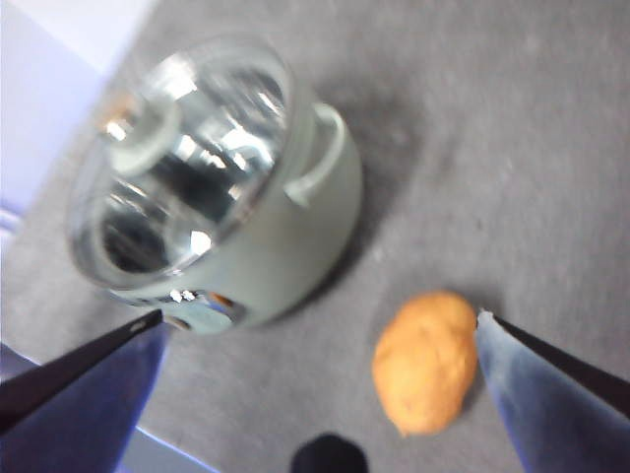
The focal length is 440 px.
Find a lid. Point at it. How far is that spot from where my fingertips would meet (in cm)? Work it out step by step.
Where the fingertips would meet: pixel (322, 320), depth: about 13.4 cm
Lid: pixel (169, 204), depth: about 47.3 cm
Forward = object depth - fingertip depth = 47.3 - 13.4 = 33.9 cm
Right of the fingertips: about -16.3 cm
Down from the fingertips: about -5.9 cm
Total distance = sqrt(forward^2 + right^2 + down^2) = sqrt(33.9^2 + (-16.3)^2 + (-5.9)^2) = 38.1 cm
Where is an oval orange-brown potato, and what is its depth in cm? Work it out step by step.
Position in the image: (425, 354)
Edges: (424, 295), (424, 433)
Span in the image = 433 - 295 = 138 px
Real span: about 8.9 cm
Depth = focal length * real span / span in the image = 440 * 8.9 / 138 = 28.4 cm
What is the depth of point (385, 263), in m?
0.38
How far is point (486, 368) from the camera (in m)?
0.12
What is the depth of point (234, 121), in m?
0.44
